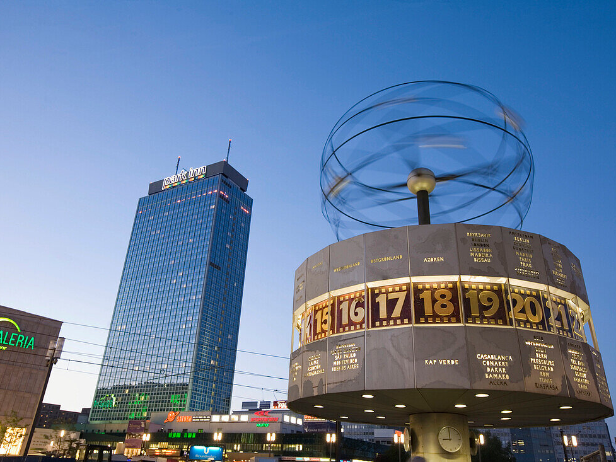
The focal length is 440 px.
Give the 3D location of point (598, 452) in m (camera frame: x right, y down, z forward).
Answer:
(20.86, 15.88, 31.20)

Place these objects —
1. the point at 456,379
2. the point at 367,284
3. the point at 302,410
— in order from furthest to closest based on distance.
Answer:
the point at 302,410 → the point at 367,284 → the point at 456,379

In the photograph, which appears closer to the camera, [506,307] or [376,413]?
[506,307]

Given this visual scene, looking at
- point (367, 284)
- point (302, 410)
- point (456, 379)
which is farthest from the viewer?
point (302, 410)

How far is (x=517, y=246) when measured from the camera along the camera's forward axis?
17332 millimetres

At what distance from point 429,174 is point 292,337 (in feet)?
34.1

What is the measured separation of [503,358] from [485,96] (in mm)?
11176

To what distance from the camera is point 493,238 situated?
56.9ft

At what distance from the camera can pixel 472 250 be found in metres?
17.0

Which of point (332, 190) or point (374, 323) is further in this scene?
point (332, 190)

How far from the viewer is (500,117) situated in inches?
762

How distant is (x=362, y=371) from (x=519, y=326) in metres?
5.92

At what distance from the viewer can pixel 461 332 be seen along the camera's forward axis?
15433mm

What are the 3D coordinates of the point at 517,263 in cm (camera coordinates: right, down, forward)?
(812, 127, 1688)

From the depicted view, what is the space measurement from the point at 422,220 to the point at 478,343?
667 centimetres

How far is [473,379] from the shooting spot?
1473cm

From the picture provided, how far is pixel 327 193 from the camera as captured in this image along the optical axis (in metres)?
23.5

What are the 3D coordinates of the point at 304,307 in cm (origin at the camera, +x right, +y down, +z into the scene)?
(-17, 354, 2005)

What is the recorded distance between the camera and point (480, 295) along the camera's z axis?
16248 mm

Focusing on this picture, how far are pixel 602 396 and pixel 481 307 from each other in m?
5.97

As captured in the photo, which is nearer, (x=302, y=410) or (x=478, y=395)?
(x=478, y=395)

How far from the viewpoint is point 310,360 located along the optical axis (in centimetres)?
1812

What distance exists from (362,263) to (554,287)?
7487 millimetres
